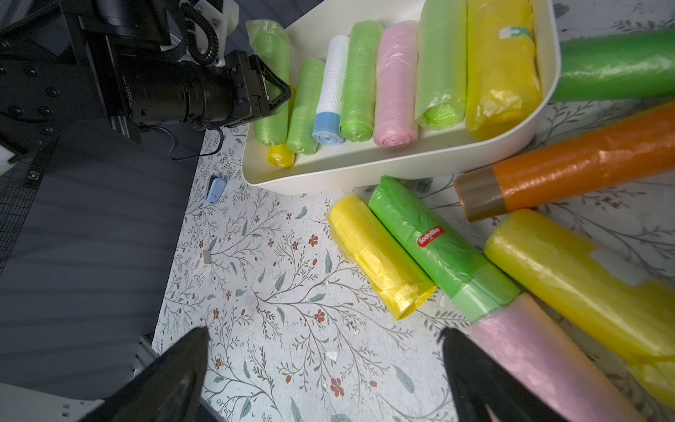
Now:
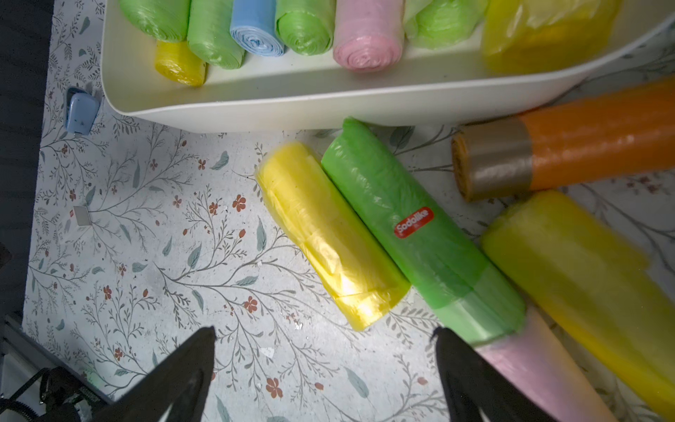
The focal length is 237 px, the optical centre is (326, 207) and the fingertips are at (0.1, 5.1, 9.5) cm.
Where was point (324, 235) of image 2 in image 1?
[370, 249]
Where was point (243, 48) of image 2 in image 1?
[318, 142]
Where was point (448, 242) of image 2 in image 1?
[455, 247]
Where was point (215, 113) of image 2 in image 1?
[300, 181]
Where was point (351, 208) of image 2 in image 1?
[389, 232]
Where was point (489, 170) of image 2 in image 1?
[474, 199]
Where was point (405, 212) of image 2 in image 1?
[423, 230]
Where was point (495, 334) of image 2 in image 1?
[492, 308]
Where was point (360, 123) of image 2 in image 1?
[393, 178]
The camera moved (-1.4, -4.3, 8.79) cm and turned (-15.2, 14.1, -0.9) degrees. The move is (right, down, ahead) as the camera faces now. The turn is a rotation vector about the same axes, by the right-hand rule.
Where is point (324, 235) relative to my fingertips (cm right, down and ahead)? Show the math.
In image 1: (370, 249)
Lens distortion: small
Corrected for the turn = (370, 249) rotated by (15.2, -14.1, 0.9) degrees = (311, 185)
Disparity in y = 185 - 235 = -50 px
Pixels from centre = 185 - 207 = -22 px
Depth = (focal length · move down - pixels from centre · move ahead) / disparity = (237 · (-4.3) - (-22) · 8.79) / (-50) = (-1019.1 - (-193.38)) / (-50) = -825.72 / (-50) = 16.5 cm
Right of the camera = (x - centre x) · depth / focal length = (324 - 326) · 16.5 / 237 = -0.1 cm
Down from the camera = (y - centre y) · depth / focal length = (235 - 207) · 16.5 / 237 = 1.9 cm
From the fingertips = (right, down, depth) - fingertips = (-0.1, 1.9, 16.5) - (0.1, 5.1, 9.5) = (-0.2, -3.2, 7.0) cm
Between the fingers? no
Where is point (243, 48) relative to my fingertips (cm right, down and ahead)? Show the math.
In image 1: (318, 142)
Lens distortion: small, but non-square pixels can throw off triangulation
Depth by eye ≈ 22.7 cm
Right of the camera ≈ -8.0 cm
Down from the camera ≈ -14.2 cm
From the fingertips = (right, down, depth) - fingertips = (-8.0, -14.2, 22.7) - (0.1, 5.1, 9.5) = (-8.1, -19.3, 13.2) cm
Between the fingers? no
